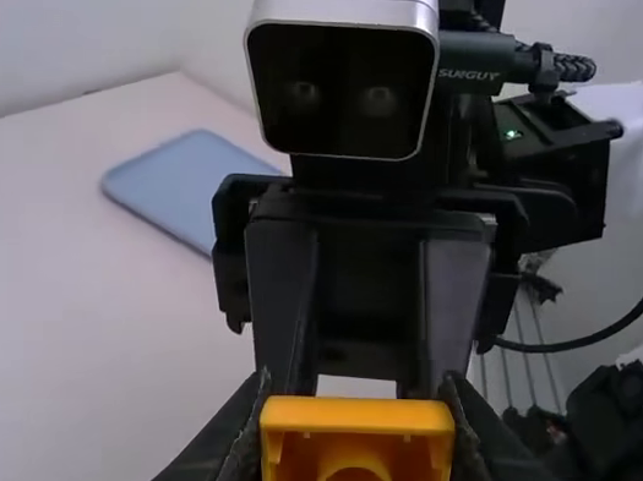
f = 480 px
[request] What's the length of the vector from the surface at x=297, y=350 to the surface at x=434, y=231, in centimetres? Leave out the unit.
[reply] 5.2
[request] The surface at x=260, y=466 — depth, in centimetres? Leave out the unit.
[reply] 8.3
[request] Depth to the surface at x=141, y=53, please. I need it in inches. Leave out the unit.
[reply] 32.0
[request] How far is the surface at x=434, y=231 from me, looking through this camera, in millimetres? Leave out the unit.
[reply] 136
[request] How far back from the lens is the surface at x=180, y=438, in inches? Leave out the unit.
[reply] 15.0
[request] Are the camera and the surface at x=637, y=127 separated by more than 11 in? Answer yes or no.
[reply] no
